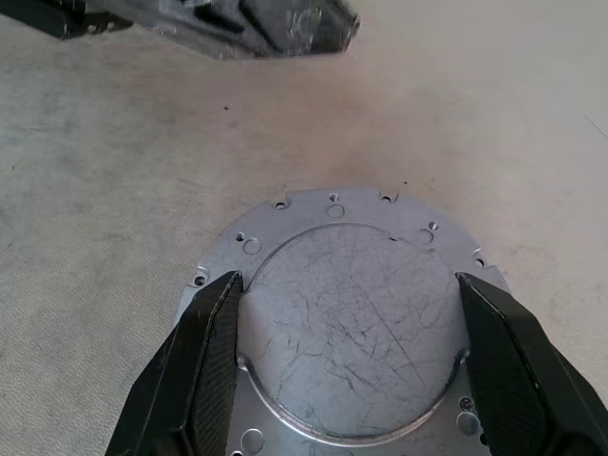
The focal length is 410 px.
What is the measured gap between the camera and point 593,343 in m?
0.133

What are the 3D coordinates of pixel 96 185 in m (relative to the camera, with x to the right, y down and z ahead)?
(-0.074, -0.015, 0.145)

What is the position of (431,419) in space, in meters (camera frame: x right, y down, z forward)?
(0.027, 0.041, 0.087)

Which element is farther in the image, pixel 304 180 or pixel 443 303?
pixel 304 180

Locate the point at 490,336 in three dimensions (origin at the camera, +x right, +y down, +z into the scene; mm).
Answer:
(38, 22, 83)

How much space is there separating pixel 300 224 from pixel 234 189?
0.157 feet

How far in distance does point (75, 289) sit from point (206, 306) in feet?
0.213

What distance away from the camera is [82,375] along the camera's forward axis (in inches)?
4.41

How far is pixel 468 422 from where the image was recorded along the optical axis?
0.087 m

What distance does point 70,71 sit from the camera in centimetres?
17.4

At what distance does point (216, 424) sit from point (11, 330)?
0.081 m

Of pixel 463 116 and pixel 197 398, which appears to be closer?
pixel 197 398

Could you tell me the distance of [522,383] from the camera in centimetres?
7.0

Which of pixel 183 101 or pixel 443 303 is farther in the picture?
pixel 183 101

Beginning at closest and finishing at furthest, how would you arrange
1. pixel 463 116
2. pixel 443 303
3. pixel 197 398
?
1. pixel 197 398
2. pixel 443 303
3. pixel 463 116

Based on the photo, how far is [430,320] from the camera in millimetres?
97

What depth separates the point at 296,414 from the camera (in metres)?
0.087

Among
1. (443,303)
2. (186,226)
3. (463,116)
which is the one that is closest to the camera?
(443,303)

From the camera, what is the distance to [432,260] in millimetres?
106

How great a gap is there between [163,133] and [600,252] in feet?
0.571

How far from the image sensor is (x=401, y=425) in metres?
0.086

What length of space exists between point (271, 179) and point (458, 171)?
0.251 feet

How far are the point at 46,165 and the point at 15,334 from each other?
63mm
